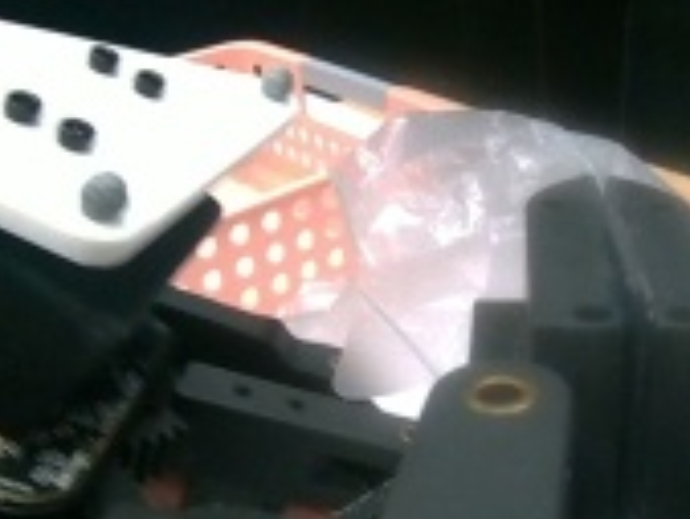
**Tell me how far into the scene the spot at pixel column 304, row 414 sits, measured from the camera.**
17.9 centimeters

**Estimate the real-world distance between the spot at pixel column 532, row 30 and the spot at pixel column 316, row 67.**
125.3 centimeters

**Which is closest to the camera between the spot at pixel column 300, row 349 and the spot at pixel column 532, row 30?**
the spot at pixel column 300, row 349

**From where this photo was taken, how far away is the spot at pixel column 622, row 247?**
9.3 centimeters

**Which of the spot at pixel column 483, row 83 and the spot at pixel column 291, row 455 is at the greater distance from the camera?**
the spot at pixel column 483, row 83

